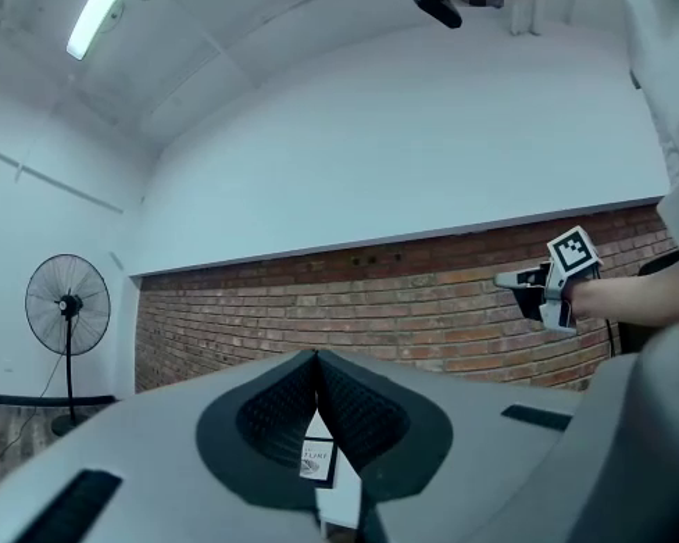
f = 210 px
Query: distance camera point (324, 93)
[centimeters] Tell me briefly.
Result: Somewhere near 108.9 cm.
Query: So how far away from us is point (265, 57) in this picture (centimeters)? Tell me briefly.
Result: 115.6 cm or so.
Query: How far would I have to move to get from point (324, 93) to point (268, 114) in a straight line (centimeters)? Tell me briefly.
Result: Approximately 44.8 cm.
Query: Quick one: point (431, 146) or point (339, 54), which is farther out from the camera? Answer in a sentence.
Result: Point (339, 54) is the more distant one.
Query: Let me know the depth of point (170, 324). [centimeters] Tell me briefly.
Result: Somewhere near 133.7 cm.
